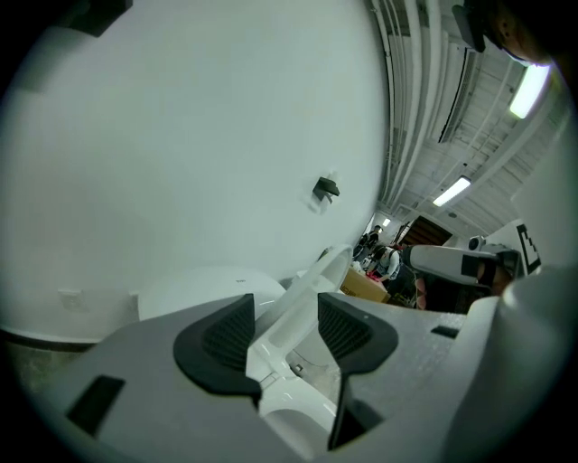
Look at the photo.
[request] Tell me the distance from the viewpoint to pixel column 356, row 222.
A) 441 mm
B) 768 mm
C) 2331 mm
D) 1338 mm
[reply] C
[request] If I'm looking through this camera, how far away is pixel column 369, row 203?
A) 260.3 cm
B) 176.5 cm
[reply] A
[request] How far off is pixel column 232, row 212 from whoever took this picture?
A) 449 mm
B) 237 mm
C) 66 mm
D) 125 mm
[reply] A
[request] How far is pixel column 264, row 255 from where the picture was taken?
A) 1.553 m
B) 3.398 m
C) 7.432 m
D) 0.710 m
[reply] D
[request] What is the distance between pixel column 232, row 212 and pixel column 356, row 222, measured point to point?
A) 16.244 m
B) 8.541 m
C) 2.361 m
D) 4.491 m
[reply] C
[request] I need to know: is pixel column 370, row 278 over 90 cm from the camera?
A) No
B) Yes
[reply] B
